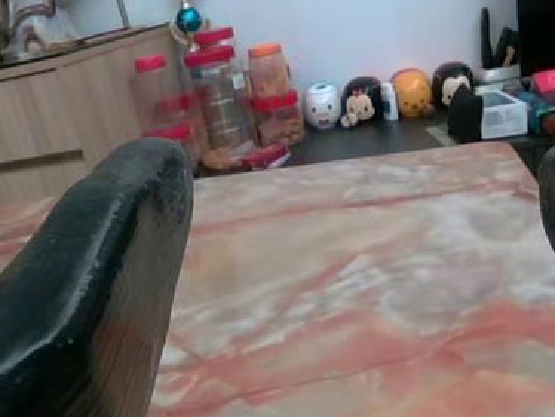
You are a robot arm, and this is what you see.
Estimate the distance from the camera to the spot at pixel column 263, row 155. 128 cm
How much greater is the camera distance to the spot at pixel column 448, row 91 than to the spot at pixel column 413, row 299? 99 cm
how far away is the spot at pixel column 313, row 177 from the camera in this shot 68 cm
how far away is the spot at pixel column 129, row 149 from the camera in this shot 9 cm
Based on this photo, what's the distance between the spot at pixel column 448, row 91 and the spot at pixel column 313, row 177? 83 cm
between the spot at pixel column 502, row 107 and the spot at pixel column 343, row 214 which is further from camera The spot at pixel column 502, row 107
Distance from the spot at pixel column 129, row 149 to the spot at pixel column 263, row 155? 119 cm
From the spot at pixel column 413, row 299, how far is the spot at pixel column 502, row 107? 84 cm
